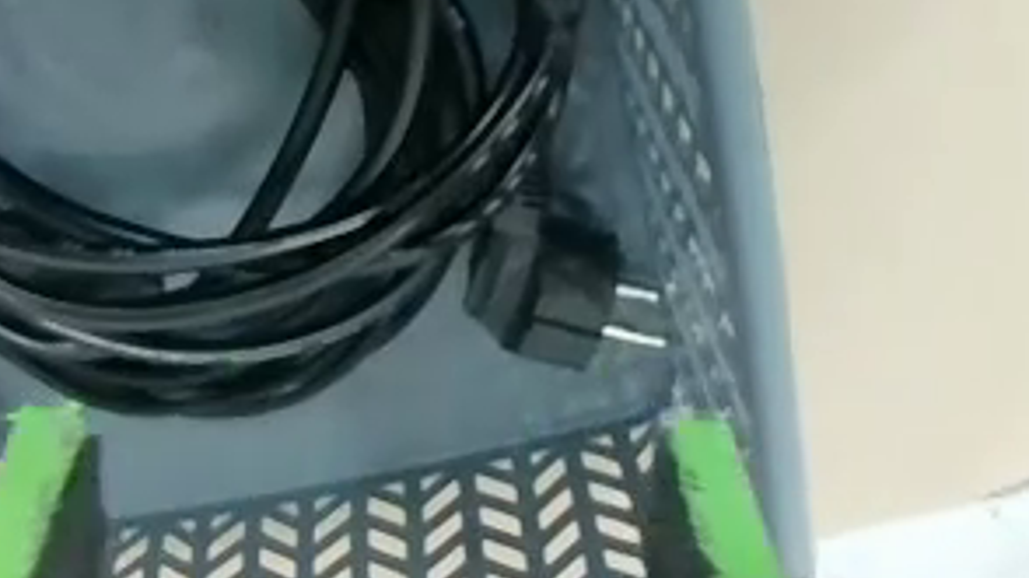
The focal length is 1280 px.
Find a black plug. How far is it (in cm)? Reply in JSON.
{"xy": [547, 292], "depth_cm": 30.8}
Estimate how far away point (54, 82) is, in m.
0.30
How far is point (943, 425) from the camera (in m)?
0.40
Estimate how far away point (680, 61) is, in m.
0.20
